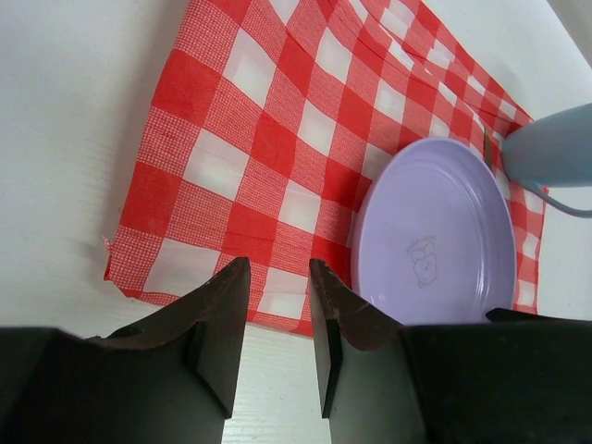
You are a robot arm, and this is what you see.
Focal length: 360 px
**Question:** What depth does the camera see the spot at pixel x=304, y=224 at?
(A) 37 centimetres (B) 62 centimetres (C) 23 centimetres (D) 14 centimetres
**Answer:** (C)

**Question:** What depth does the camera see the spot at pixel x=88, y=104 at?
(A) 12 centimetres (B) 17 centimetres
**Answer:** (B)

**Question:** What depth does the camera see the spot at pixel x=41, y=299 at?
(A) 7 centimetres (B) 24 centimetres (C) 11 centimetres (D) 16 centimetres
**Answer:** (D)

